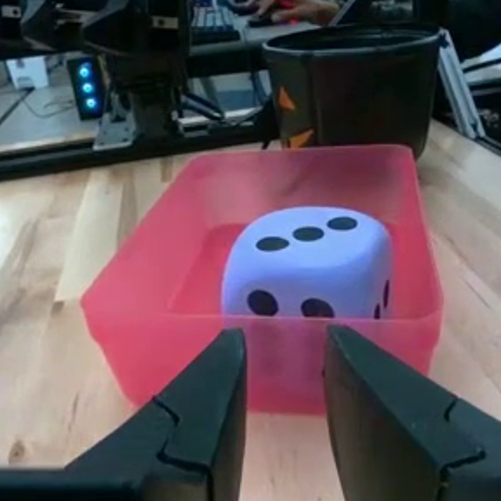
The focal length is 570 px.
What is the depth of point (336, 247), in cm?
28.9
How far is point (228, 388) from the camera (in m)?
0.078
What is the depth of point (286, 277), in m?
0.282
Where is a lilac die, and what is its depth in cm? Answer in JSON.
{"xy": [308, 263], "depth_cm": 28.0}
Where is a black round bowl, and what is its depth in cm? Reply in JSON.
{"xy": [352, 89], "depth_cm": 50.8}
